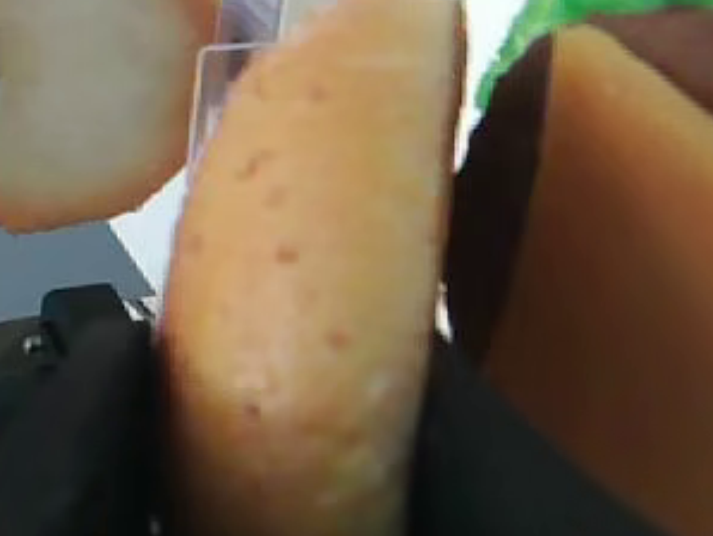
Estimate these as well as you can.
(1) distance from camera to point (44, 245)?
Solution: Roughly 101.6 cm.
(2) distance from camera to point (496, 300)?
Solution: Roughly 16.4 cm.
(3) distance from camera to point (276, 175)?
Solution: Roughly 10.4 cm.
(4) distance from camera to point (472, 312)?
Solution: Roughly 17.2 cm.
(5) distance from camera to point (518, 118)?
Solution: Roughly 15.5 cm.
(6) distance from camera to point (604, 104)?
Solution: Roughly 13.4 cm.
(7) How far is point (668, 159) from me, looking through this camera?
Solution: Roughly 12.7 cm.
